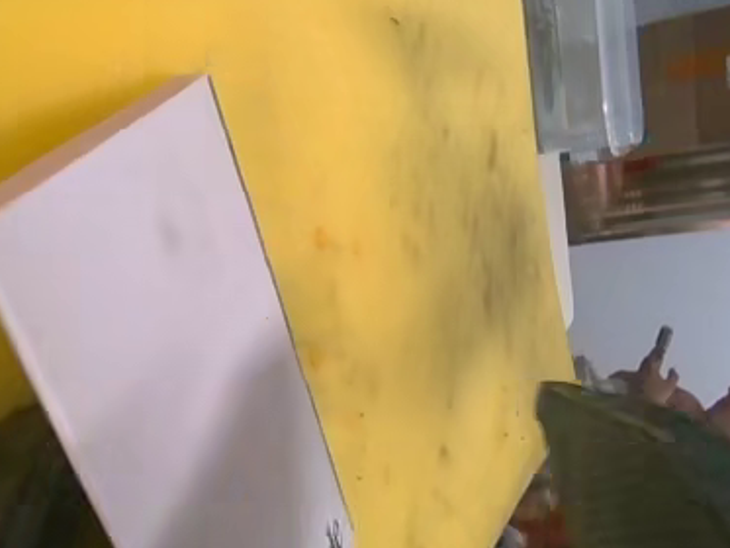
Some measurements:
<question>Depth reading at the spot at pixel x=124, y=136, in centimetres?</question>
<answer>7.2</answer>
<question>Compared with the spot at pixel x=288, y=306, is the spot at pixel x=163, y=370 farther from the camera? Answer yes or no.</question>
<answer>no</answer>
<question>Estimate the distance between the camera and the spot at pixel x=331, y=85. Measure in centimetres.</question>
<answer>15.4</answer>
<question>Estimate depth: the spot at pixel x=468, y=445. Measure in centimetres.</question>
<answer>21.7</answer>
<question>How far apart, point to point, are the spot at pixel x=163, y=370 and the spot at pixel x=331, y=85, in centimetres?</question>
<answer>9.7</answer>
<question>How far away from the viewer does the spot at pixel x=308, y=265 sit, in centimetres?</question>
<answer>13.8</answer>
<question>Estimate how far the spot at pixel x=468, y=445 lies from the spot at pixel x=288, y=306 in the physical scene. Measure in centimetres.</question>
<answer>10.5</answer>
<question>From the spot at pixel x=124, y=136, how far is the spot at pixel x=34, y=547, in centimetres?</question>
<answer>3.8</answer>
